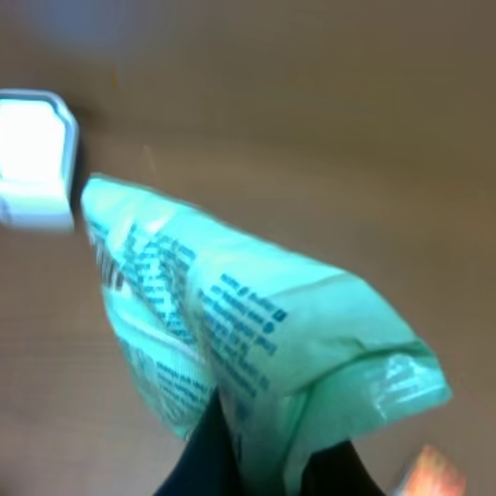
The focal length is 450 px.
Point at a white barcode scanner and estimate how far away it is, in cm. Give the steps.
Location: (28, 149)
Edges: (24, 228), (30, 90)
Apparent size = sqrt((30 - 24)^2 + (228 - 90)^2) = 138 px
Physical size ≈ 15.7 cm
Distance = focal length * physical size / apparent size = 450 * 15.7 / 138 = 51.2 cm
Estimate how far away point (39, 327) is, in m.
0.481
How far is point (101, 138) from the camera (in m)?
0.584
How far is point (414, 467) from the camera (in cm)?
45.8
